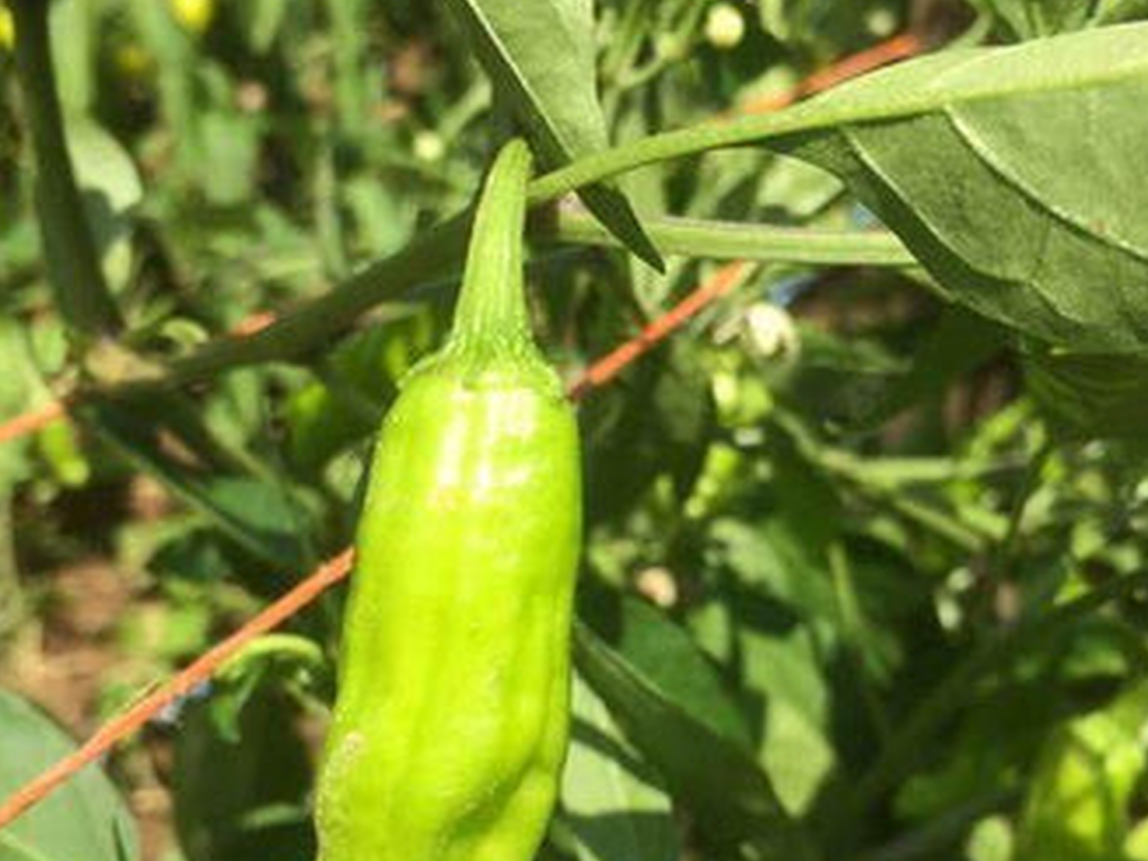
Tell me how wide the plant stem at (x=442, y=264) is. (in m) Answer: About 0.006 meters.
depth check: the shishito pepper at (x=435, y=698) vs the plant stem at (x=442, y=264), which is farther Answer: The plant stem.
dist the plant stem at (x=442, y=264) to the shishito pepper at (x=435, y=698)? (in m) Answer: About 0.068 meters.
